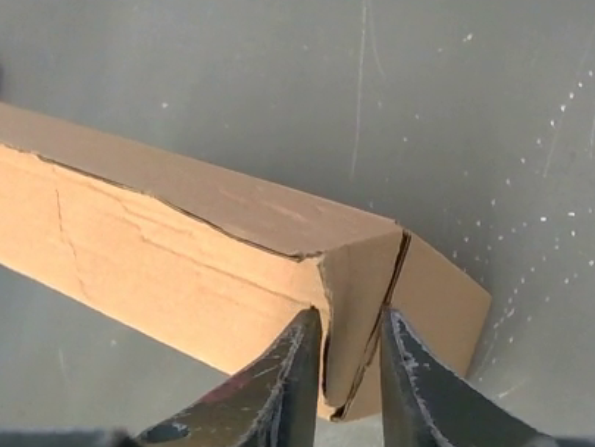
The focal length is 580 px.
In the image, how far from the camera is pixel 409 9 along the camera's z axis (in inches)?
15.30

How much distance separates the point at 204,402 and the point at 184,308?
0.102 m

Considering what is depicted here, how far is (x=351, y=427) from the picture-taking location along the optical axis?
1.130 feet

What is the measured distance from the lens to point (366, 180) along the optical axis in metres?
0.376

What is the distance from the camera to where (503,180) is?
0.336 meters

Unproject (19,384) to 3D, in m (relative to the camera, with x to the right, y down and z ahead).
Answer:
(-0.216, 0.126, 0.471)

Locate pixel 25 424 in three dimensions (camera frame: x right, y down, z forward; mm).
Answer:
(-207, 154, 460)

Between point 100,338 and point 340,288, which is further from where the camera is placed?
point 100,338

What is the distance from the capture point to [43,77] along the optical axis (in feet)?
1.757

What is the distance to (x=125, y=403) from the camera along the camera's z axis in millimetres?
423

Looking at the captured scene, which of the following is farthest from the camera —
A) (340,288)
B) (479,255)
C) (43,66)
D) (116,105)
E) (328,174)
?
(43,66)

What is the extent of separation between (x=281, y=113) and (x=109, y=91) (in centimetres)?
16.6

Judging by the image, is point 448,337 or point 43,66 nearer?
point 448,337

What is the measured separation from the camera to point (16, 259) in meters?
0.233

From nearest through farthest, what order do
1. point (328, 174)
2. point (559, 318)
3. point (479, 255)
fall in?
point (559, 318) → point (479, 255) → point (328, 174)

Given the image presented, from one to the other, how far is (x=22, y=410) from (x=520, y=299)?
383 millimetres

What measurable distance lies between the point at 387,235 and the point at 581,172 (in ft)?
0.650

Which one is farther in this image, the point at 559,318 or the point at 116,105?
the point at 116,105

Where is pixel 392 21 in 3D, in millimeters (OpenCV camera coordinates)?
(66, -138, 392)

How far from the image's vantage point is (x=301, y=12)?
0.427m

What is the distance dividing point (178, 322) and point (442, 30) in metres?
0.278

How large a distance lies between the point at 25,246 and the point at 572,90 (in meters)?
0.297

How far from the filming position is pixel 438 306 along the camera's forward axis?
0.775 feet
